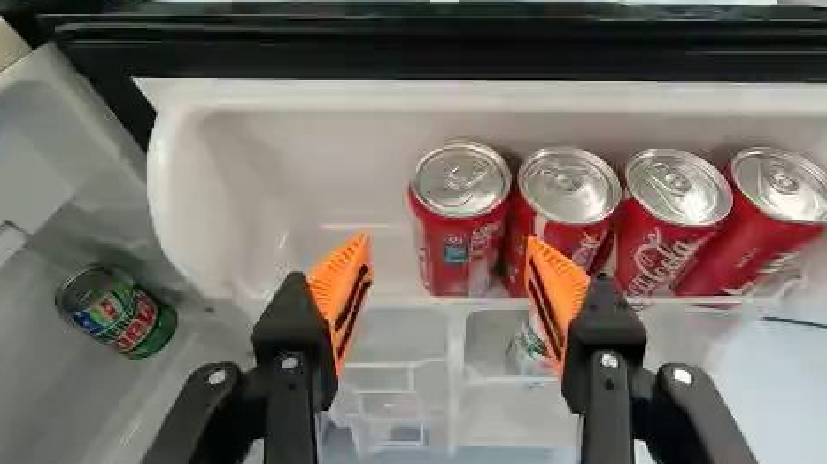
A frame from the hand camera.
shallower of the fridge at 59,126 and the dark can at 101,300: The fridge.
